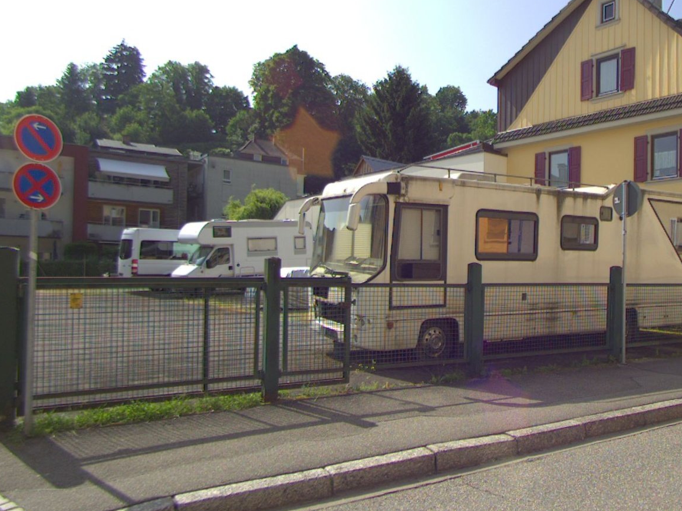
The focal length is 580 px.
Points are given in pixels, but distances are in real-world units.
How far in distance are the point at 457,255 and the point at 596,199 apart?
3.53m

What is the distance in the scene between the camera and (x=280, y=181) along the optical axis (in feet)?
194

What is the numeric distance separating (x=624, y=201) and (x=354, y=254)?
494 cm

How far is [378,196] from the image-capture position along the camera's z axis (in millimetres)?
8748

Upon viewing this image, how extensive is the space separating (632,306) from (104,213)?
1766 inches

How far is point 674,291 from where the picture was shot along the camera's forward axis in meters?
11.8

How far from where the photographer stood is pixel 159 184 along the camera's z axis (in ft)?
164

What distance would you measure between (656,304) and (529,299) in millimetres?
3758

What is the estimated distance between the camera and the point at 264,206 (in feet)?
146

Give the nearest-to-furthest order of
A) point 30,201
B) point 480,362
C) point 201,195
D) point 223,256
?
point 30,201 < point 480,362 < point 223,256 < point 201,195

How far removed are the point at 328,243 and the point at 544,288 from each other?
3.99 metres

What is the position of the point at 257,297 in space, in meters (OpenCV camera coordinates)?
(-0.94, 0.48, 6.98)

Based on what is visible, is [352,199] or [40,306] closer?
[352,199]

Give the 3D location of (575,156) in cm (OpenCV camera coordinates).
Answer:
(749, -304, 1772)

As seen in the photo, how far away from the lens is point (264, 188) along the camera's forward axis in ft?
165

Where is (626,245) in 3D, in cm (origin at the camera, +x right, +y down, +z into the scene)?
(579, -21, 1109)

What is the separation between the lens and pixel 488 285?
9577 millimetres

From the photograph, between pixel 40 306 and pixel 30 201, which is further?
pixel 40 306

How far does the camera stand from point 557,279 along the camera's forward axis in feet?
29.1

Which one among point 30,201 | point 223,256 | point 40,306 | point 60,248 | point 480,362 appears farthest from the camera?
point 60,248

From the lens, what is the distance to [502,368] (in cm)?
828

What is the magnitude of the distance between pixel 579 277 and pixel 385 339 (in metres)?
4.27

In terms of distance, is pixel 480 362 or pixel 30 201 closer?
pixel 30 201
